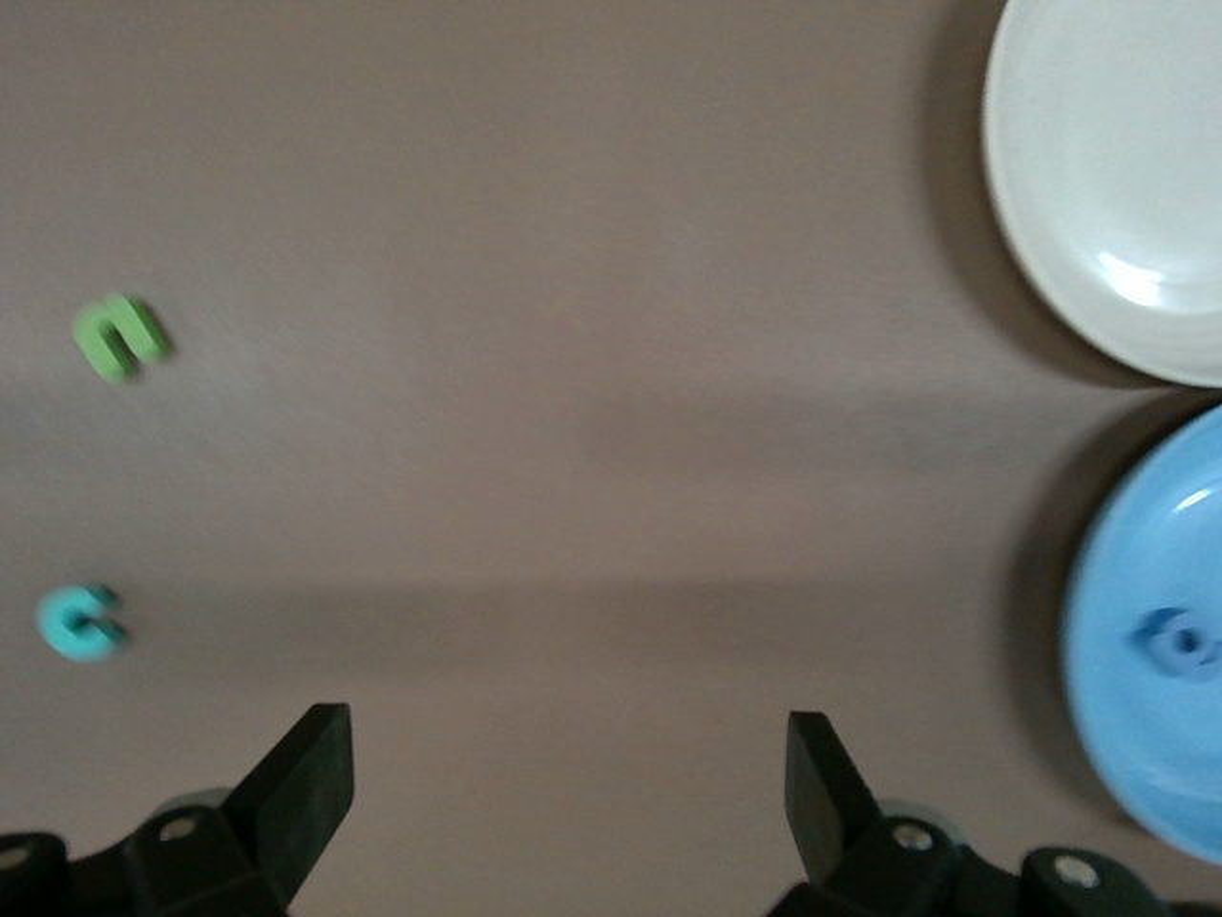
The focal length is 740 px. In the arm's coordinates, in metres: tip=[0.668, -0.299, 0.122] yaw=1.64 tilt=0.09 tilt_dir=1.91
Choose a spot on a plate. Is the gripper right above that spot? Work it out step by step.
Plate: at (1142, 602)
Spot straight below the gripper: (562, 606)
Offset right in the image ≈ 0.239 m
Offset up in the image ≈ -0.008 m
Image right, in the arm's axes = (cos(yaw), sin(yaw)) = (cos(1.64), sin(1.64)) = (-0.069, 0.998)
Image up, in the arm's axes = (-sin(yaw), cos(yaw)) = (-0.998, -0.069)
Move = offset right · image right + offset up · image up = 0.239 · (-0.069, 0.998) + (-0.008) · (-0.998, -0.069) = (-0.009, 0.239) m
Target = tip + move = (0.668, -0.299) + (-0.009, 0.239) = (0.659, -0.060) m
Length of the move = √((-0.009)² + 0.239²) = 0.239 m
Lined up (within 0.02 m)? 0.239 ≥ 0.02, so no
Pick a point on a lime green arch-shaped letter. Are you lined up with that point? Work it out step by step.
Lime green arch-shaped letter: at (117, 329)
Spot straight below the gripper: (562, 606)
Offset right in the image ≈ -0.159 m
Offset up in the image ≈ 0.109 m
Image right, in the arm's axes = (cos(yaw), sin(yaw)) = (cos(1.64), sin(1.64)) = (-0.069, 0.998)
Image up, in the arm's axes = (-sin(yaw), cos(yaw)) = (-0.998, -0.069)
Move = offset right · image right + offset up · image up = -0.159 · (-0.069, 0.998) + 0.109 · (-0.998, -0.069) = (-0.098, -0.166) m
Target = tip + move = (0.668, -0.299) + (-0.098, -0.166) = (0.570, -0.465) m
Length of the move = √((-0.098)² + (-0.166)²) = 0.193 m
Lined up (within 0.02 m)? 0.193 ≥ 0.02, so no
